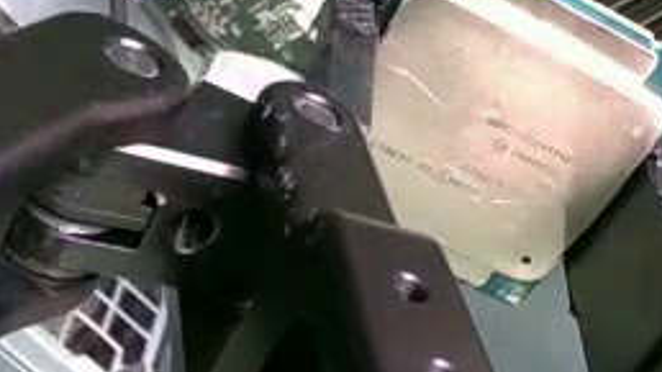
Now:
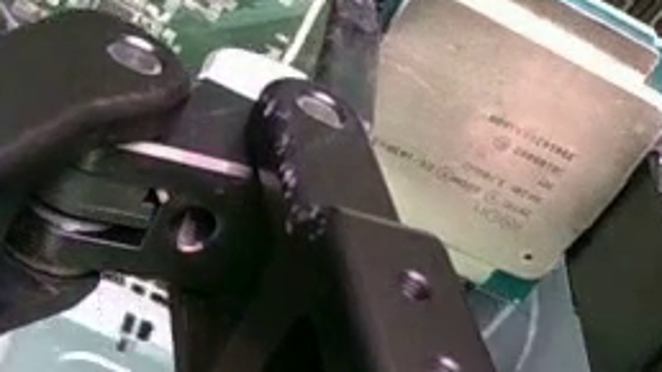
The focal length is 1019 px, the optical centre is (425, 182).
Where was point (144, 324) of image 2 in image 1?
hidden
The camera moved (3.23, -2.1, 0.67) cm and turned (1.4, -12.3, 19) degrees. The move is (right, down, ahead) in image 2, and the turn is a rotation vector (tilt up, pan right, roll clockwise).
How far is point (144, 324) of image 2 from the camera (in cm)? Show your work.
In image 1: hidden, so can't triangulate
Estimated depth ≈ 27.1 cm
